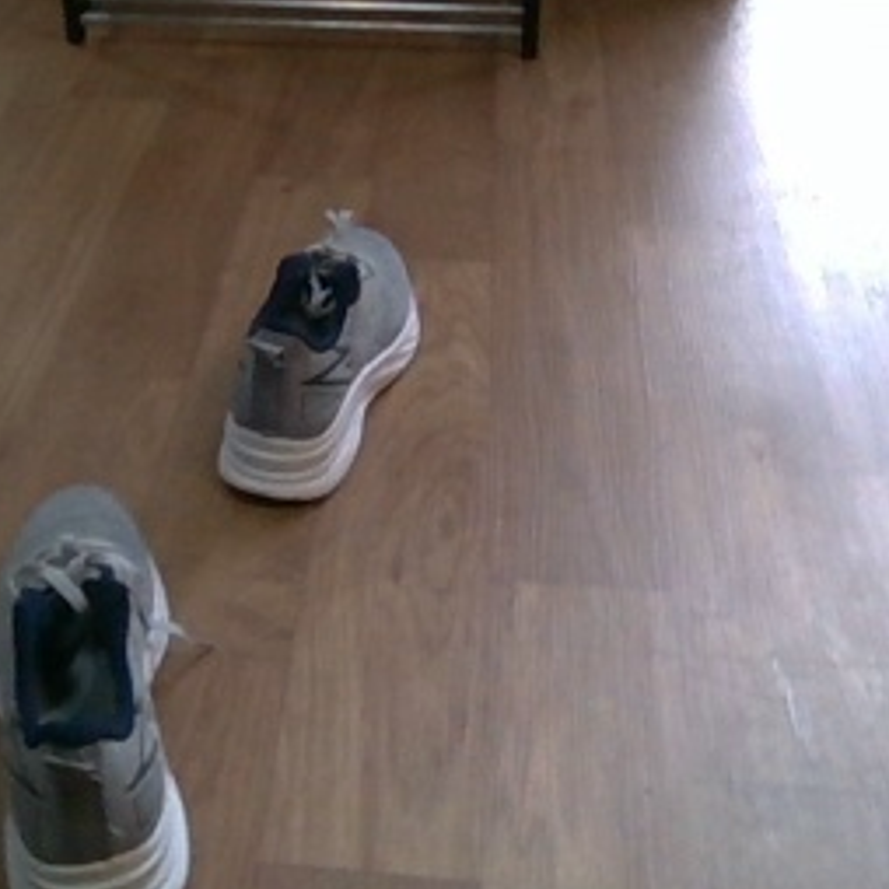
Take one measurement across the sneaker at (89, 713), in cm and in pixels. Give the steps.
Actual size ≈ 6.9 cm
Opposite edges: (1, 721), (151, 708)
Apparent size = sqrt((151 - 1)^2 + (721 - 708)^2) = 151 px
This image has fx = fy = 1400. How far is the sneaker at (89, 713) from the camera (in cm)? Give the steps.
Depth = focal length * actual size / apparent size = 1400 * 6.9 / 151 = 64.0 cm
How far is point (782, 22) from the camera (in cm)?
154.9
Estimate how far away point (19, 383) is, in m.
0.98
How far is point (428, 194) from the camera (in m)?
1.22
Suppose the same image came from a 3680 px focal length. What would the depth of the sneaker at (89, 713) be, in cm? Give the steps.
Depth = focal length * actual size / apparent size = 3680 * 6.9 / 151 = 168.2 cm
